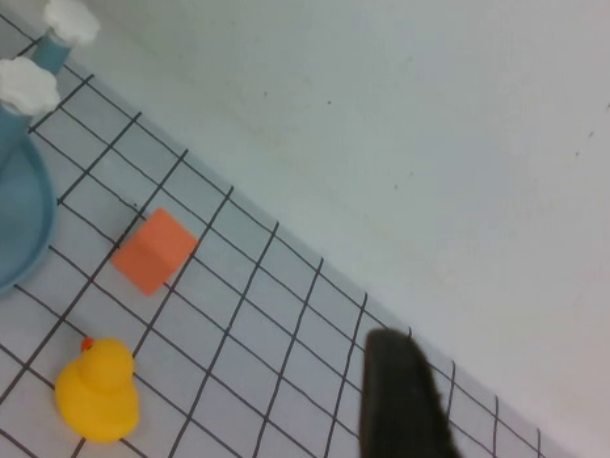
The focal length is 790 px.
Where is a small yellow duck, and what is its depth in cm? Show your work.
Location: (96, 393)
Edges: (97, 340), (97, 441)
Size in the image = 441 − 340 = 101 px
Actual size ≈ 4.9 cm
Distance from the camera = focal length × actual size ÷ size in the image = 790 × 4.9 ÷ 101 = 38.3 cm
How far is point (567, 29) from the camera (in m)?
0.456
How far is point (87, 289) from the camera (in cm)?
44.9
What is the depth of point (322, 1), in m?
0.491
